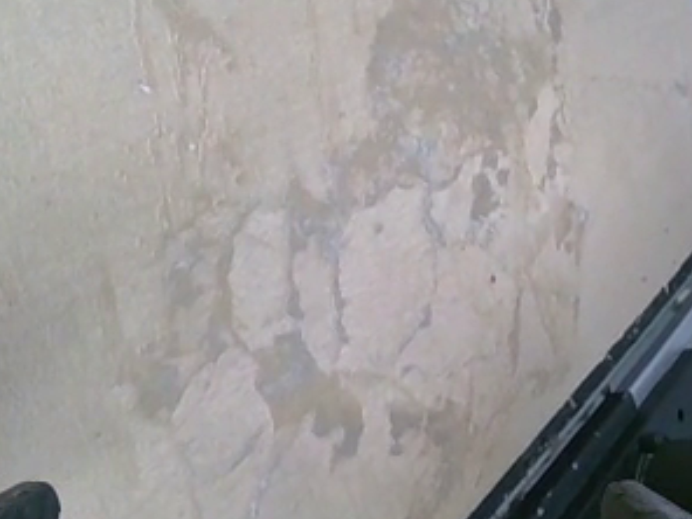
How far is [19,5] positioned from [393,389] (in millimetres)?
161

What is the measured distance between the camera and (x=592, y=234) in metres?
0.419

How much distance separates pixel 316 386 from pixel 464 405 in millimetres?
73

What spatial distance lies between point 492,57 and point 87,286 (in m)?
0.216

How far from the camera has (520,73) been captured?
1.302 ft

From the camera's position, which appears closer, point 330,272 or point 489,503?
point 330,272

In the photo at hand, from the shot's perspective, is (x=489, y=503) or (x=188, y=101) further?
(x=489, y=503)

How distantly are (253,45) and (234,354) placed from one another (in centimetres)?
9.7

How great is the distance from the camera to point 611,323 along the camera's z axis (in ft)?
1.373

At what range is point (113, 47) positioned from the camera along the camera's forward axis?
252mm

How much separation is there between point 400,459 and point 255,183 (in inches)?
4.08

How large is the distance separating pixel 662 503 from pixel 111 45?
0.618 feet

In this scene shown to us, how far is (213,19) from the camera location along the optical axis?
27.9cm

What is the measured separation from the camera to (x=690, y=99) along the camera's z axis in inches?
20.74

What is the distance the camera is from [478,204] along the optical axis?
0.359m

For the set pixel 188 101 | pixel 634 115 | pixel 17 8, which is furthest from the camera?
pixel 634 115

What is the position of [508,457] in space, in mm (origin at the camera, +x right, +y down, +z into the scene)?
(63, 77, 346)

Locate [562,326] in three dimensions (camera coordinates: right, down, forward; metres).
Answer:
(0.093, 0.029, 0.388)

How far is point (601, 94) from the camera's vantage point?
0.448 m

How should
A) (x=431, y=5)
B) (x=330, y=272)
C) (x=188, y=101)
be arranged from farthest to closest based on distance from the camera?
(x=431, y=5), (x=330, y=272), (x=188, y=101)

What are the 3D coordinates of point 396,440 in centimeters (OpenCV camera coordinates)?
(1.7, 6.1, 30.3)

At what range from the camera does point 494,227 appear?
365 mm
